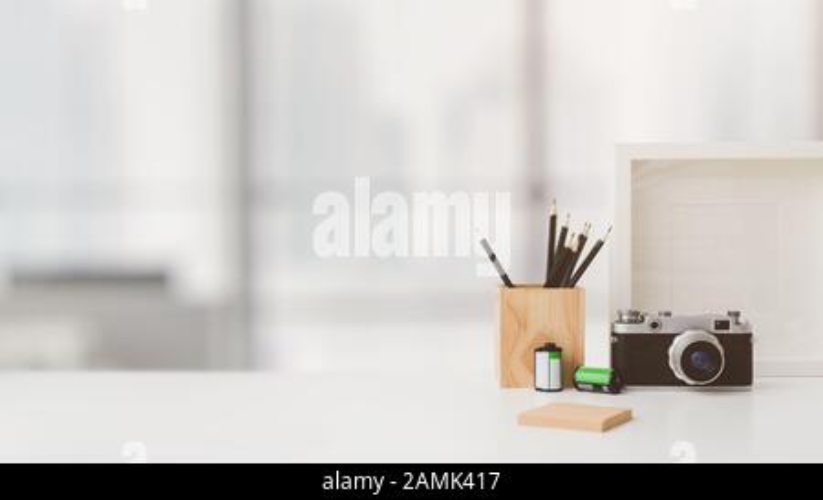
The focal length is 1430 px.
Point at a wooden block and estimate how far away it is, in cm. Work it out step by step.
Location: (577, 418)
Opposite edges: (518, 418), (631, 418)
Apparent size = 631 - 518 = 113 px
Actual size ≈ 9.3 cm
Depth = focal length * actual size / apparent size = 1430 * 9.3 / 113 = 117.7 cm
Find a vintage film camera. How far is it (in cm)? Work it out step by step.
Location: (683, 350)
Opposite edges: (611, 345), (752, 354)
Apparent size = sqrt((752 - 611)^2 + (354 - 345)^2) = 141 px
Actual size ≈ 13.4 cm
Depth = focal length * actual size / apparent size = 1430 * 13.4 / 141 = 135.9 cm
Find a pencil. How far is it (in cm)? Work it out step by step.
Location: (551, 242)
Opposite edges: (547, 286), (555, 202)
Apparent size = sqrt((555 - 547)^2 + (286 - 202)^2) = 84 px
Actual size ≈ 8.3 cm
Depth = focal length * actual size / apparent size = 1430 * 8.3 / 84 = 141.3 cm
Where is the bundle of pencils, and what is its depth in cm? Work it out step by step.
Location: (560, 253)
Opposite edges: (496, 268), (608, 239)
Apparent size = sqrt((608 - 496)^2 + (268 - 239)^2) = 116 px
Actual size ≈ 11.3 cm
Depth = focal length * actual size / apparent size = 1430 * 11.3 / 116 = 139.3 cm
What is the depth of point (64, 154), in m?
1.617
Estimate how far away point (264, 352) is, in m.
1.635
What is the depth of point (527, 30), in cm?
160.9
